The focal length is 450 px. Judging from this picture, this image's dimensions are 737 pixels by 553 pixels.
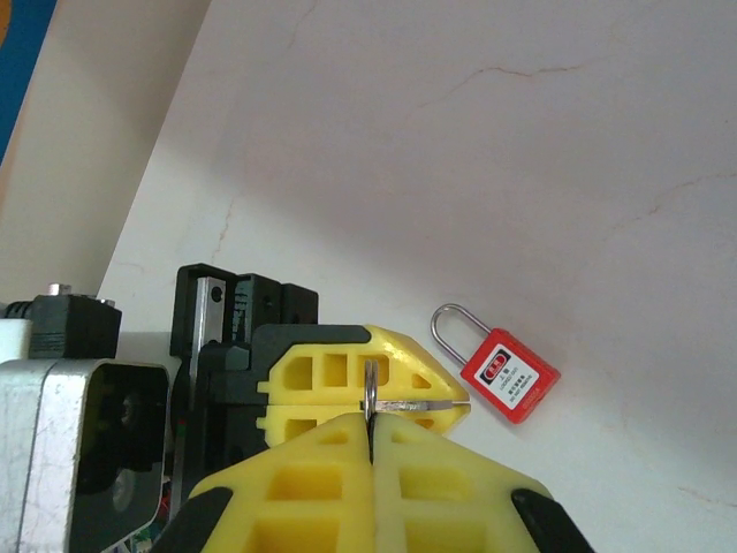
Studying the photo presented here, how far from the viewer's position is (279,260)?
420 mm

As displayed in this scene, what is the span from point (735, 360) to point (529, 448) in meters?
0.12

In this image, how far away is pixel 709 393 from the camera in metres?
0.23

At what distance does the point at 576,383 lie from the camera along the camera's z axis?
266mm

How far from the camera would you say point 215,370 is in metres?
0.15

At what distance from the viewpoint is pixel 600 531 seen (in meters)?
0.25

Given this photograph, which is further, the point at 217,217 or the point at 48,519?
the point at 217,217

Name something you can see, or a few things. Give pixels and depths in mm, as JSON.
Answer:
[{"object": "red padlock", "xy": [508, 375], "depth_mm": 270}, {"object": "blade", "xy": [419, 407], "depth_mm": 140}]

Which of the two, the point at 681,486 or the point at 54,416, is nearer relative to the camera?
the point at 54,416

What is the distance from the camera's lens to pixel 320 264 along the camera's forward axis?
0.39 m

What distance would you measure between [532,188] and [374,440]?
0.26 metres

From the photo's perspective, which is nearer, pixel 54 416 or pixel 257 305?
pixel 54 416

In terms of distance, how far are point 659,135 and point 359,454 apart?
0.28 meters

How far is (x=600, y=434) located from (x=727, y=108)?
0.631 feet

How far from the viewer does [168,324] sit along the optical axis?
0.50 meters

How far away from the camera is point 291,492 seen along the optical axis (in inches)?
2.90

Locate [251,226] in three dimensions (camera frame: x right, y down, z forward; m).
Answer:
(-0.114, -0.050, 0.449)

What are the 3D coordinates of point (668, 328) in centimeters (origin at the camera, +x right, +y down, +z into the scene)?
(16.5, 2.9, 24.4)
